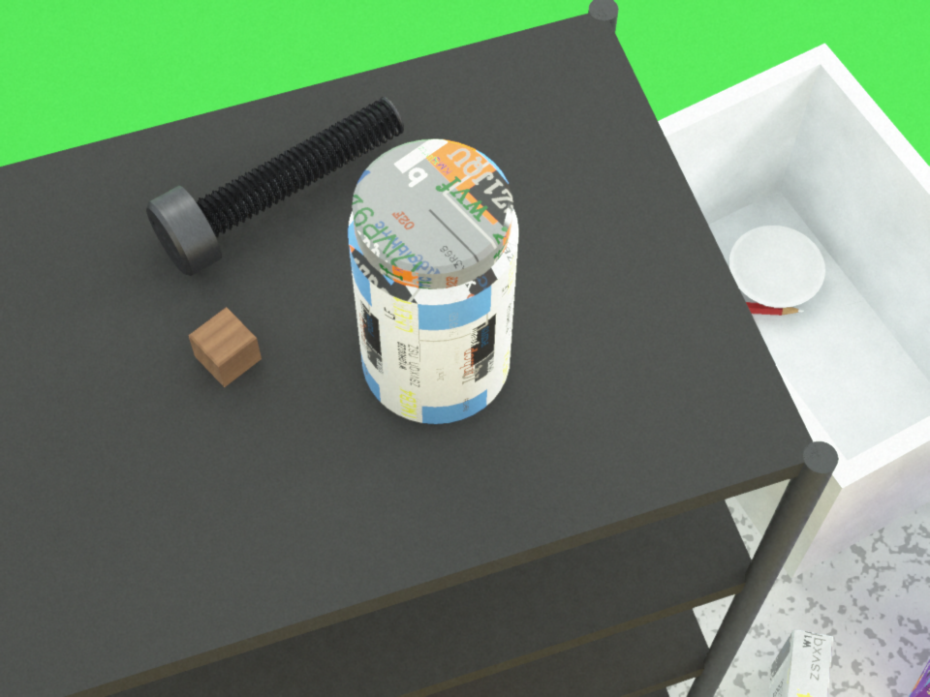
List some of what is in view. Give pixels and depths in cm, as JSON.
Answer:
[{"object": "block", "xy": [225, 347], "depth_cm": 67.3}, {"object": "bowl", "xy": [777, 266], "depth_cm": 125.8}]

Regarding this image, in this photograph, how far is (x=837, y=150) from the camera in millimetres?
1190

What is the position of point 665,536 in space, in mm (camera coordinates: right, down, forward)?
(105, 99, 819)

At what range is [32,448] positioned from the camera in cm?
67.3

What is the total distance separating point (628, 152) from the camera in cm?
74.8

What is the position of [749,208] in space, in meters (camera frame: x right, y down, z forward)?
(0.236, -0.116, 1.295)

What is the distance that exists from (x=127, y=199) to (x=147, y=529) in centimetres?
16.7

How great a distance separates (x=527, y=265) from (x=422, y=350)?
119 mm

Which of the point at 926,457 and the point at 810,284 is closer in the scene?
the point at 926,457

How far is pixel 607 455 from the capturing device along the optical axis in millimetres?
673

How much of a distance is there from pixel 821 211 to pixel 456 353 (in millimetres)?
708

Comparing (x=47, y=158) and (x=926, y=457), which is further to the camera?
(x=926, y=457)

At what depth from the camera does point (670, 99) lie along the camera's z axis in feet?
7.777

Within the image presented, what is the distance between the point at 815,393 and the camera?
3.984ft

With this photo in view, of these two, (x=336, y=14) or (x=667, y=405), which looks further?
(x=336, y=14)

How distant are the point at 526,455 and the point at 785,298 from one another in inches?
24.43

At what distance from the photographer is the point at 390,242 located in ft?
1.874

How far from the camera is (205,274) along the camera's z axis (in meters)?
0.715
